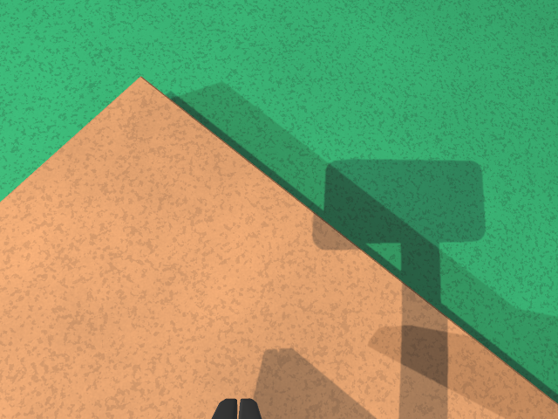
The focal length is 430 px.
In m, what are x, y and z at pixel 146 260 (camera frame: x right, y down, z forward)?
(-0.044, 0.017, 0.143)

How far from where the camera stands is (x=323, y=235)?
0.507ft

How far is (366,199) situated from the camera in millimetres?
186

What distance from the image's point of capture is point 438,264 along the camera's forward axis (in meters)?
0.182

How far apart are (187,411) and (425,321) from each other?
85 mm

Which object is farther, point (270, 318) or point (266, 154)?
point (266, 154)

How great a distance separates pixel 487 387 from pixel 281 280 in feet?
0.260

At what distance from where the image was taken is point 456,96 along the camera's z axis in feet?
0.684

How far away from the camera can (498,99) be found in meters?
0.212

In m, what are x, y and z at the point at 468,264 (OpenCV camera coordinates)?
(0.081, 0.024, 0.184)

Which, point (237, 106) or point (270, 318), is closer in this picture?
point (270, 318)

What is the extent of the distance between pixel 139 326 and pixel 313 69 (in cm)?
13.5

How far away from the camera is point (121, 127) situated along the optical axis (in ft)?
0.509

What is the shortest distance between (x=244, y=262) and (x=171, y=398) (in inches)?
1.87

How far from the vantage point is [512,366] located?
6.84 inches

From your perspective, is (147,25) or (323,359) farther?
(147,25)

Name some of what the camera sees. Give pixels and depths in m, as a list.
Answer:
- box [213, 293]: 0.143 m

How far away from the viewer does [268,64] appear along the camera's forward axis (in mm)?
198
